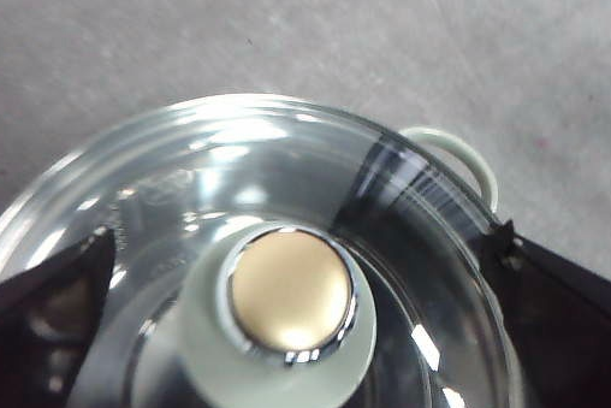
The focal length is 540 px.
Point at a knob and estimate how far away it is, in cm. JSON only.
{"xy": [290, 296], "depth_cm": 18.3}
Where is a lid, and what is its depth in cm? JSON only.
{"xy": [221, 158], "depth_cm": 30.1}
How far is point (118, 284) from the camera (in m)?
0.280
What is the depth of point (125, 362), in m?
0.271
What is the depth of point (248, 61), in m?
0.496
